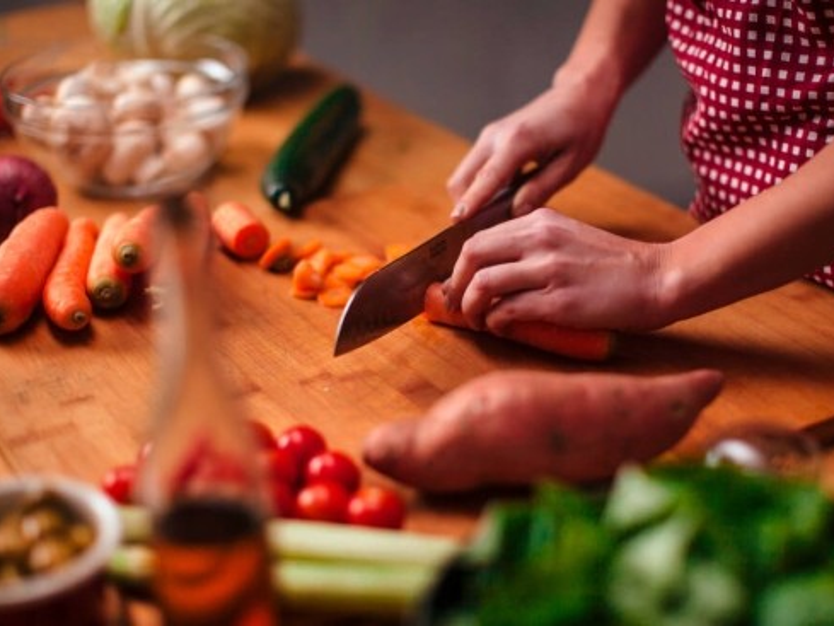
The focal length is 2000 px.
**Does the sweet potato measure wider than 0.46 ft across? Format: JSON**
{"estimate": false}

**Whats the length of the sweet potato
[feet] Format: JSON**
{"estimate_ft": 0.7}

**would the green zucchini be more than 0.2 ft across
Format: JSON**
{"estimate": false}

